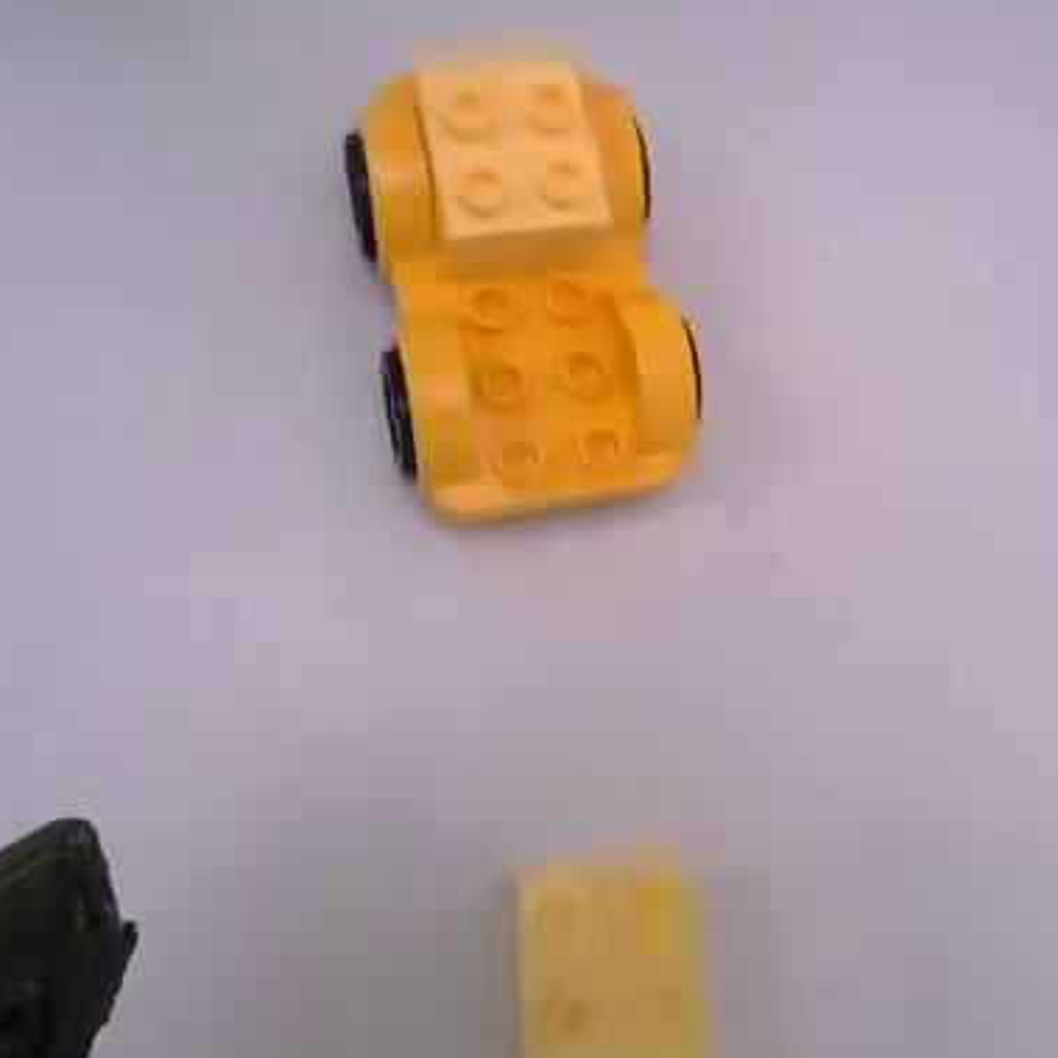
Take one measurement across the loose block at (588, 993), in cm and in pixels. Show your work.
Real size ≈ 3.3 cm
Edges: (517, 997), (704, 989)
Size in pixels = √((704 − 517)² + (997 − 989)²) = 187 px
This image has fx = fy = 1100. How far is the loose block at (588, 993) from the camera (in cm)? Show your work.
Distance = focal length × real size / size in pixels = 1100 × 3.3 / 187 = 19.4 cm
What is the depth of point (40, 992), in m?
0.084
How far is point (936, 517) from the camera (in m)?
0.248
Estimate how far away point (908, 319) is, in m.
0.260
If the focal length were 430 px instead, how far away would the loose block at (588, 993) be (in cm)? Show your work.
Distance = focal length × real size / size in pixels = 430 × 3.3 / 187 = 7.6 cm
